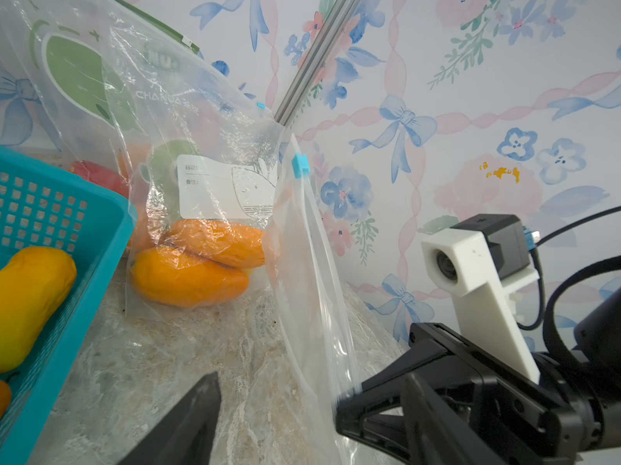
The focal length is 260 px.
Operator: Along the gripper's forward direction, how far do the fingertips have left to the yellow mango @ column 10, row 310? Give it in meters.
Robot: 0.110
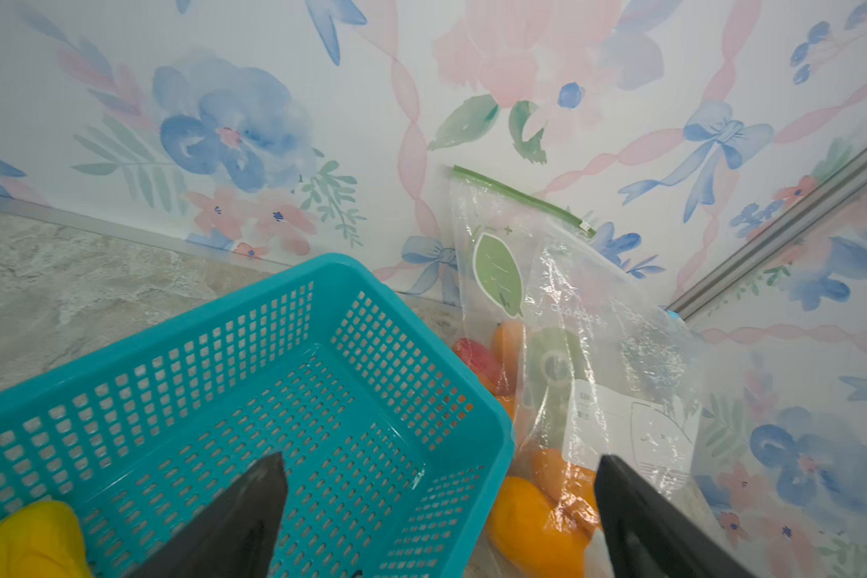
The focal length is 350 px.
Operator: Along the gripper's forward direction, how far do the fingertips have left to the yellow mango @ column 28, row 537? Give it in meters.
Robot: 0.054
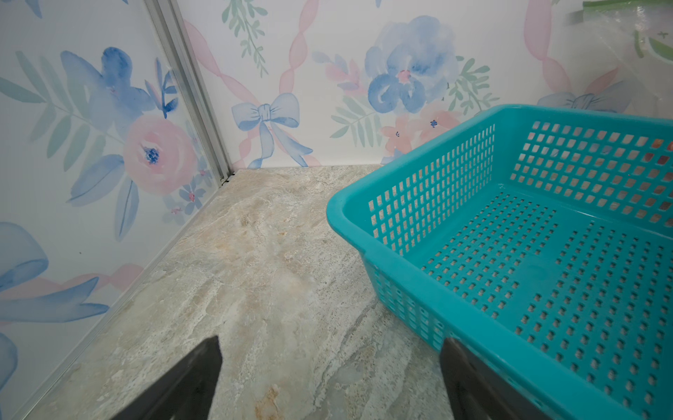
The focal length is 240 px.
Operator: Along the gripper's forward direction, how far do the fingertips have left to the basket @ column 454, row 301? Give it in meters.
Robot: 0.019
